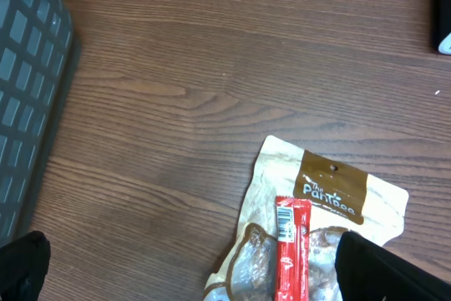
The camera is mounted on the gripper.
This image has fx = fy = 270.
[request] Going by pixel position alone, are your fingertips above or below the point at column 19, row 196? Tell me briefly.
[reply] The fingertips appear below the point at column 19, row 196 in the shot.
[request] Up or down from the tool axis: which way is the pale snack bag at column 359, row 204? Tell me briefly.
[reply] Go down.
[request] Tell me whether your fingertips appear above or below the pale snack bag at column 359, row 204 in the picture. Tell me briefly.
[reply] The fingertips appear below the pale snack bag at column 359, row 204 in the picture.
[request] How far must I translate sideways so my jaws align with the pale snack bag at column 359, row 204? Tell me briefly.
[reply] Should be 0.171 metres to the right.
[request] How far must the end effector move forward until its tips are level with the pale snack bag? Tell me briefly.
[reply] The pale snack bag: 0.149 metres.
